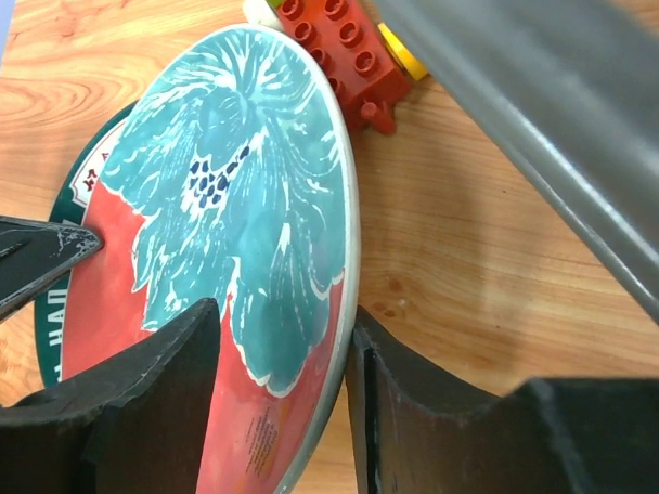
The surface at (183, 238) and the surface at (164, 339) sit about 123 mm from each other.
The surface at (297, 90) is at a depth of 168 mm.
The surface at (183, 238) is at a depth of 217 mm.
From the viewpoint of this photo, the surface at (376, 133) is 203 mm away.
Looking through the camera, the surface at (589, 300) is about 155 mm away.
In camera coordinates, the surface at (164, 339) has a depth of 100 mm.
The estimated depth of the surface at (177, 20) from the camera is 283 mm.
